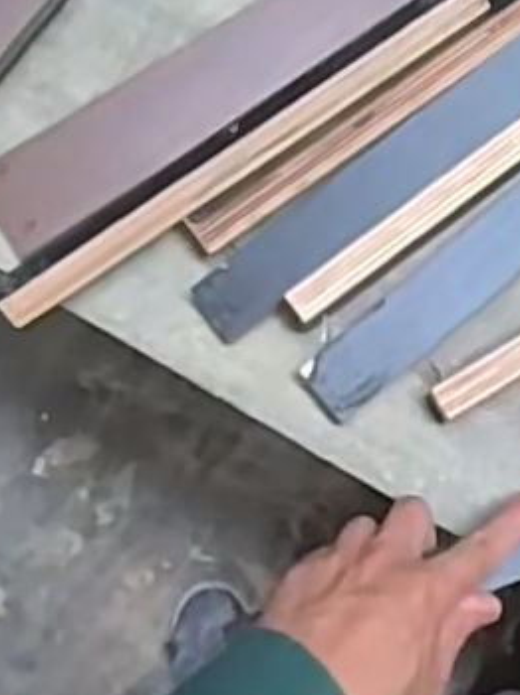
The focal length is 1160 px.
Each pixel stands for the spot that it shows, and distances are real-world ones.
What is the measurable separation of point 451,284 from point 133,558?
0.820 meters

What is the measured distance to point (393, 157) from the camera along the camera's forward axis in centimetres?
59.2

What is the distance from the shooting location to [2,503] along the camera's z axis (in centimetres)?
134.4

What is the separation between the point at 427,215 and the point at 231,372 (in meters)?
0.131

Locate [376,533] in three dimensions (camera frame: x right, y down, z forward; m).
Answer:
(0.056, 0.087, 0.562)

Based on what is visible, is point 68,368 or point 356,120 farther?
point 68,368

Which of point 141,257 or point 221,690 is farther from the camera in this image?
point 141,257

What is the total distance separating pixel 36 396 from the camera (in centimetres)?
135.7

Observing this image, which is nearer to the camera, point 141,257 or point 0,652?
point 141,257

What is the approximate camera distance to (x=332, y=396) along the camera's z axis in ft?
1.922

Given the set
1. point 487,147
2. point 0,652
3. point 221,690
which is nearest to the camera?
point 221,690

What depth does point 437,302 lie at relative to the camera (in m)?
0.598

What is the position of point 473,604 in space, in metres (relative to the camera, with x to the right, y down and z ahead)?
(0.102, 0.121, 0.562)

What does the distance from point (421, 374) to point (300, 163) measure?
0.409ft

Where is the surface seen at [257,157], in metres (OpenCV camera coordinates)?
(-0.002, -0.097, 0.591)

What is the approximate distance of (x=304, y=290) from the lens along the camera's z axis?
0.575 m

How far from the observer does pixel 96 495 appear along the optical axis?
133.5 centimetres

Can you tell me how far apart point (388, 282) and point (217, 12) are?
0.172 meters

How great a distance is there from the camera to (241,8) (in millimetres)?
610

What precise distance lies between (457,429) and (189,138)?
0.210 m

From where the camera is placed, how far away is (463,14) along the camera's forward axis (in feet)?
1.911

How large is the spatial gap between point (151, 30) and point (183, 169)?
88mm

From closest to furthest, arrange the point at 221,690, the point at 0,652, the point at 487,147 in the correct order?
1. the point at 221,690
2. the point at 487,147
3. the point at 0,652
